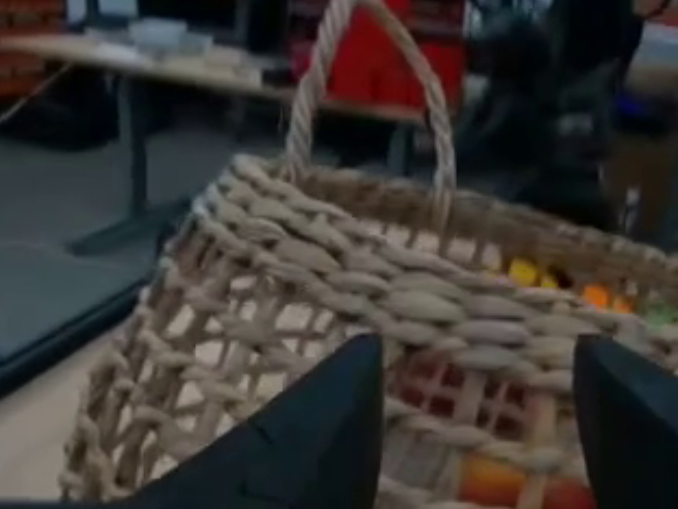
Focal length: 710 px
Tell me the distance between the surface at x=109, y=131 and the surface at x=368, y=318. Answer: 413.6 centimeters.
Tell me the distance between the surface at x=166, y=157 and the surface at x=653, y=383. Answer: 398.8 centimeters.
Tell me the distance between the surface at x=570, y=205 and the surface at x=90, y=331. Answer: 40.4 centimeters.
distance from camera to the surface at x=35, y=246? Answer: 298.7 centimeters.
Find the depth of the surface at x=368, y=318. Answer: 21.3 centimeters.
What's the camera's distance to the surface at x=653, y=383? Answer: 8.2 centimeters.
